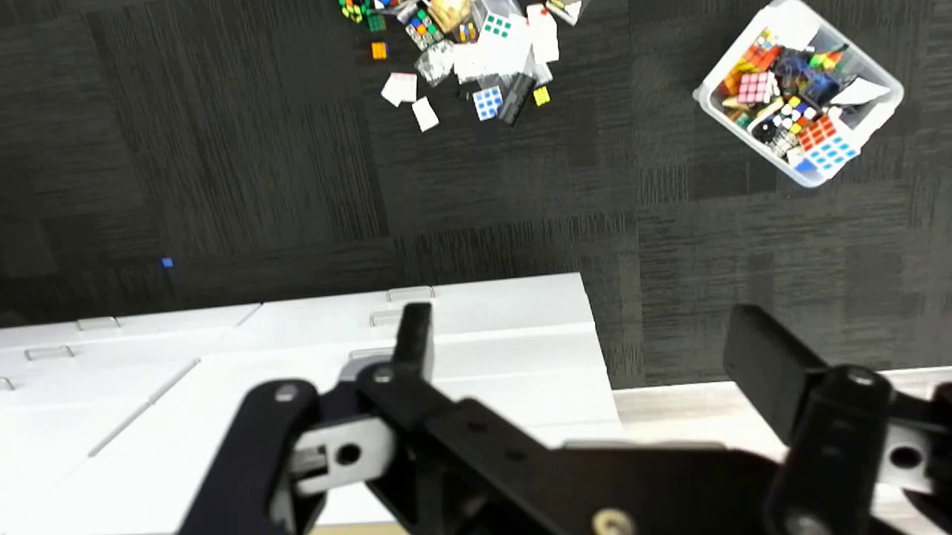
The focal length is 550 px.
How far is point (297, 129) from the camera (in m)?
1.31
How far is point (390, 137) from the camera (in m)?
1.30
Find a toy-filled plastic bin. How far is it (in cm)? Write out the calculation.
Pixel: (808, 80)
Edge pixels: (735, 41), (862, 143)
Size in the image = sqrt((862 - 735)**2 + (143 - 41)**2) = 163 px
True size ~ 32.7 cm
Distance = focal length * true size / size in the image = 550 * 32.7 / 163 = 110.3 cm
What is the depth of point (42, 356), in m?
1.28
